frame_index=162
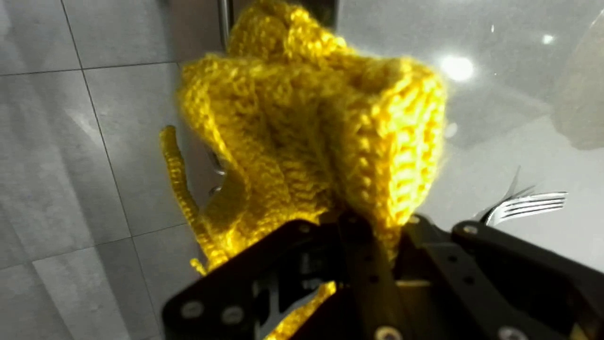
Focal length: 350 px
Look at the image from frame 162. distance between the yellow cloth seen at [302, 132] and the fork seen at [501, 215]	232 millimetres.
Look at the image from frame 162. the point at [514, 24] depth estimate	180 millimetres.
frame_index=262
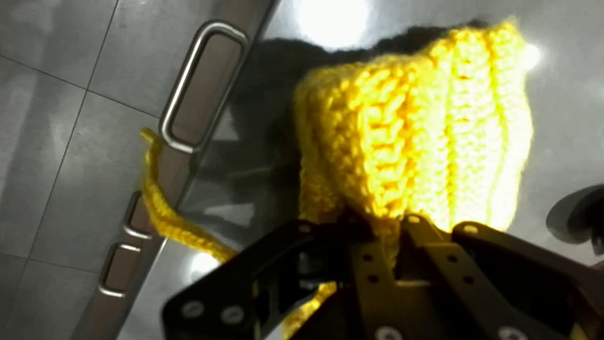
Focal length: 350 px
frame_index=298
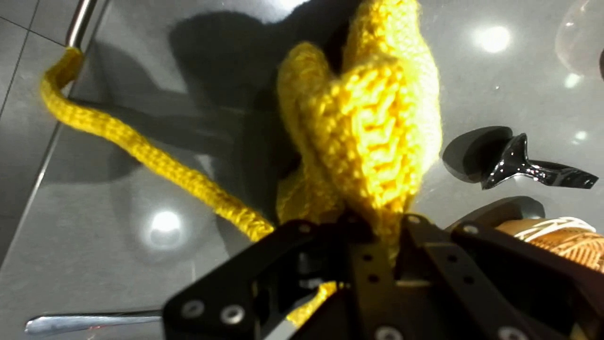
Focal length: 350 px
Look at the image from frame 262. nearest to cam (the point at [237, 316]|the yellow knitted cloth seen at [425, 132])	The point at [237, 316].
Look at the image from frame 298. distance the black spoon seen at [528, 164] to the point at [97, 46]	335 millimetres.
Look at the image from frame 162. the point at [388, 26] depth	151 millimetres.
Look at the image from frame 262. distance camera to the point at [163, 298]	212 millimetres.
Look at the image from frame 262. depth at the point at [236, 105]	174 millimetres.
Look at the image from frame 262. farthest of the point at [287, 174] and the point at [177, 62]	The point at [177, 62].
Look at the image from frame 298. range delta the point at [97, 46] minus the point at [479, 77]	-86 millimetres.
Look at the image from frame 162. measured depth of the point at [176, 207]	1234 millimetres.
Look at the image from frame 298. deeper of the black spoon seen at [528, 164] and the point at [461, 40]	The black spoon seen at [528, 164].
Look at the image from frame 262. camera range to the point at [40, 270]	1129 millimetres.
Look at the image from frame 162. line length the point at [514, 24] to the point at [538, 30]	22 millimetres.
